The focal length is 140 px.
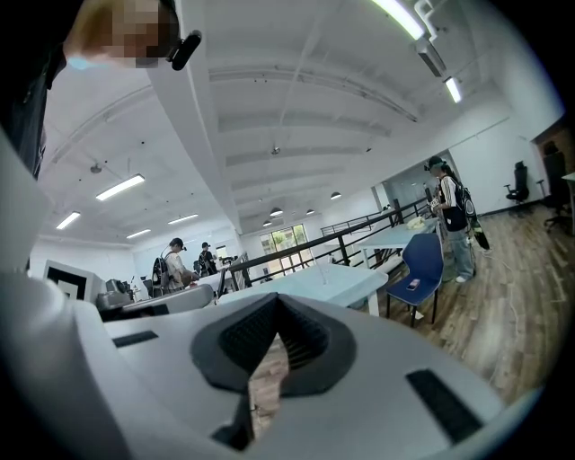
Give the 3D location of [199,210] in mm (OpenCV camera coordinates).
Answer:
(-3344, -711, 4923)

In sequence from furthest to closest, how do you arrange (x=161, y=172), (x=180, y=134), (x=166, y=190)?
(x=166, y=190) > (x=161, y=172) > (x=180, y=134)

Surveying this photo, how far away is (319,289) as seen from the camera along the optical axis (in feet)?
2.848

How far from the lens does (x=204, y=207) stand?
4.973 m

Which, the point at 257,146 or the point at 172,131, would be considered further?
the point at 257,146

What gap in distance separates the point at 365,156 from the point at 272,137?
4225mm

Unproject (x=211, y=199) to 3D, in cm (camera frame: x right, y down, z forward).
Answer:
(-281.6, -112.1, 491.1)

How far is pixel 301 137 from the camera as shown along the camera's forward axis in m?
3.182

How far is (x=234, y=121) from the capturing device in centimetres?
208.4

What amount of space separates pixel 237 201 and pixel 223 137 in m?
3.438

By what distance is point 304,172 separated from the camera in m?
5.265

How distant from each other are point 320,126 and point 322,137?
825 millimetres

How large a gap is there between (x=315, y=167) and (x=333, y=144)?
137.7 centimetres

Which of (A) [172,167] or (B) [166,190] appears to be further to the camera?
(B) [166,190]

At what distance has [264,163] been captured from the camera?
12.877ft

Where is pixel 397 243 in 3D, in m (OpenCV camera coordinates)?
(1.223, 0.157, 1.196)

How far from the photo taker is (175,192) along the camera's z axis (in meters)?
3.569

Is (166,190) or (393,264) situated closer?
(393,264)

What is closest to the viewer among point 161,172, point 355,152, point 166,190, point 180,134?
point 180,134

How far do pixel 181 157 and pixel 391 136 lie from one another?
6524mm

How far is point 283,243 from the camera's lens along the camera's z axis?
22.803 ft

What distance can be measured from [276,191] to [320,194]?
261.0 centimetres

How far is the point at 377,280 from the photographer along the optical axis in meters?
0.760
